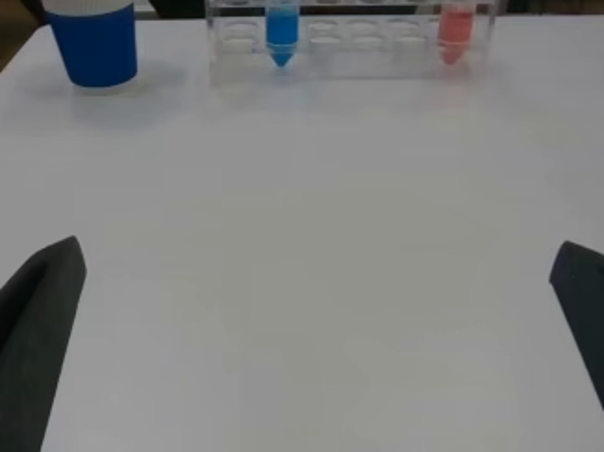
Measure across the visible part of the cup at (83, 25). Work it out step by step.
True span ≈ 6.3 cm
Endpoints: (51, 26), (133, 24)
Span in pixels = √((133 - 51)² + (26 - 24)²) = 82 px
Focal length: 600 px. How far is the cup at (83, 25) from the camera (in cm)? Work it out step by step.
Distance = focal length × true span / span in pixels = 600 × 6.3 / 82 = 46.1 cm
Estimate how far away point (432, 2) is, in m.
0.522
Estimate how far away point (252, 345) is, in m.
0.292
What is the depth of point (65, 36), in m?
0.473
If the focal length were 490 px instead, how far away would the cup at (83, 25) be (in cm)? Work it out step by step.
Distance = focal length × true span / span in pixels = 490 × 6.3 / 82 = 37.6 cm
